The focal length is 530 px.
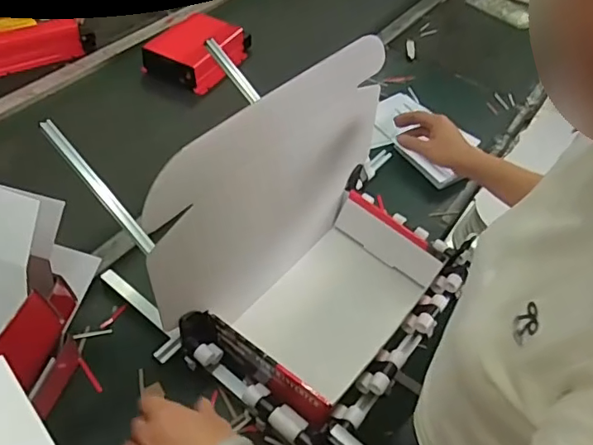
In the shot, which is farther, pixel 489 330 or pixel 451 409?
pixel 451 409

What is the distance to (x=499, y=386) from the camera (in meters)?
0.379

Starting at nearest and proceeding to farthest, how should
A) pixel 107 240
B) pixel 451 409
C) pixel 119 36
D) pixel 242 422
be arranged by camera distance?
pixel 451 409
pixel 242 422
pixel 107 240
pixel 119 36

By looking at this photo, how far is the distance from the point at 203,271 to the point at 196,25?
711mm

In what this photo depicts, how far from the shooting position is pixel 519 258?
16.74 inches

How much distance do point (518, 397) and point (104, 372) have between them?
55.2cm

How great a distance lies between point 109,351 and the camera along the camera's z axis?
72.8 centimetres

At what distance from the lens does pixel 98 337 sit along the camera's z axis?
0.733 meters

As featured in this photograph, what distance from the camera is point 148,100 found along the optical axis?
1099 mm

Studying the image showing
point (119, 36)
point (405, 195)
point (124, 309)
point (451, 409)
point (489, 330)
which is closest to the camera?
point (489, 330)

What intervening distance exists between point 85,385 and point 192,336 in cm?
15.9

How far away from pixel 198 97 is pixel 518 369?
35.58 inches

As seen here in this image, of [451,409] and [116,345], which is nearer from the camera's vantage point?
[451,409]

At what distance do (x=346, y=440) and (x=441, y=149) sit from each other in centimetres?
37.5

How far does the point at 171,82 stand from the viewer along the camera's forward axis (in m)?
1.108

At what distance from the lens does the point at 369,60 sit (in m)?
0.706

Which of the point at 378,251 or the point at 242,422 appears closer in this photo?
the point at 242,422

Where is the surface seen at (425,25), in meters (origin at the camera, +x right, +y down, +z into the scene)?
(0.337, -0.514, 1.377)

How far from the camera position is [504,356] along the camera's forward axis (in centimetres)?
37.7

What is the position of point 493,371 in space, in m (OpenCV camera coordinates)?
(0.144, 0.109, 0.385)

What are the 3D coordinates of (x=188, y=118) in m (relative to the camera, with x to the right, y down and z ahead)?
(-0.225, -0.215, 1.089)

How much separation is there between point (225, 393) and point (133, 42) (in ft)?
2.638

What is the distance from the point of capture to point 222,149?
1.766ft
